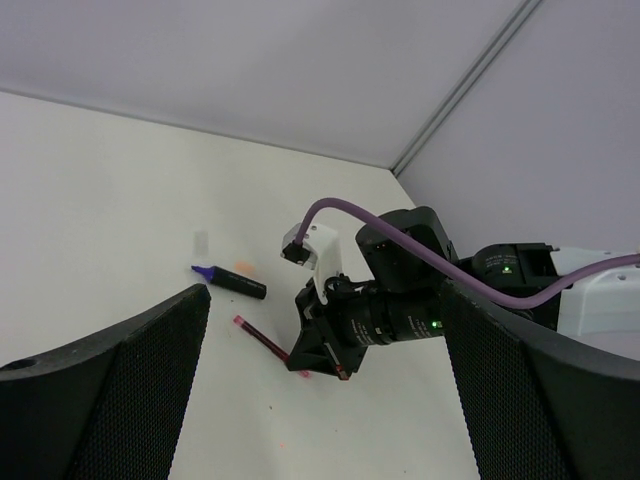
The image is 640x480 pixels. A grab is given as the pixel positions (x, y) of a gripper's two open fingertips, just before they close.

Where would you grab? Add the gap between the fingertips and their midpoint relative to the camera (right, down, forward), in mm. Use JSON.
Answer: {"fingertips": [[227, 303], [232, 266]], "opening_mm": 60, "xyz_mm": [-122, 54, 497]}

